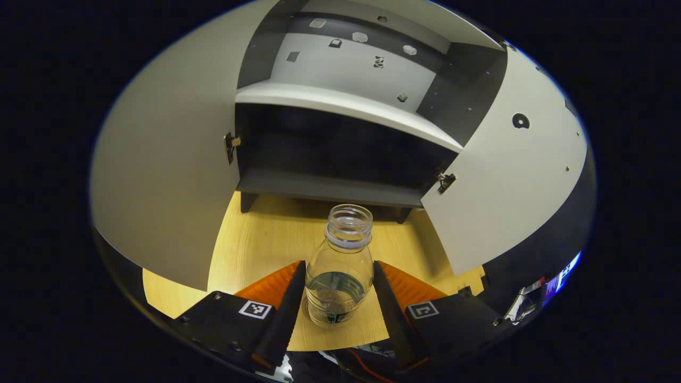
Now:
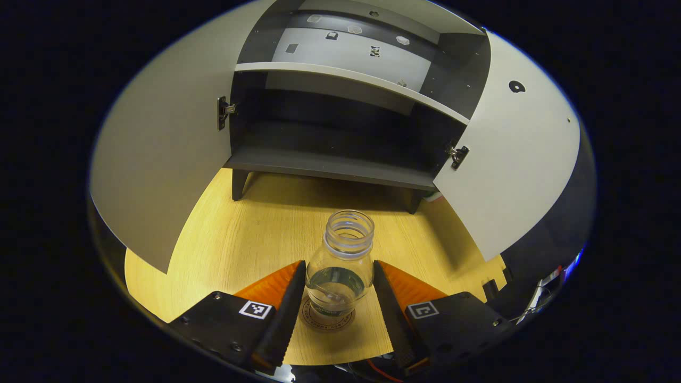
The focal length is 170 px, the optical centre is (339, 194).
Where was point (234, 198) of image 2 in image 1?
[242, 210]
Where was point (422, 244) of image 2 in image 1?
[406, 253]
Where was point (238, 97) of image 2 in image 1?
[241, 122]
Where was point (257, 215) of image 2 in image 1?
[264, 227]
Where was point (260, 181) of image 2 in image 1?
[266, 196]
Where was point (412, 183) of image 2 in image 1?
[401, 203]
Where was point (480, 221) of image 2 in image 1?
[455, 242]
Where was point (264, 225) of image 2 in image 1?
[271, 236]
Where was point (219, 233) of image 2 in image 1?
[232, 244]
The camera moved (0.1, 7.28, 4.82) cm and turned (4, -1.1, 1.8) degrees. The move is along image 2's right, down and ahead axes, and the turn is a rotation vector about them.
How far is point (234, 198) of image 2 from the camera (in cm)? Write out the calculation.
Match in image 1: (242, 210)
Lens distortion: too large to triangulate
Estimated depth ≈ 33.2 cm
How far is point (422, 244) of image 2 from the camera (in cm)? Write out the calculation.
Match in image 1: (406, 253)
Lens distortion: too large to triangulate
Estimated depth ≈ 36.5 cm
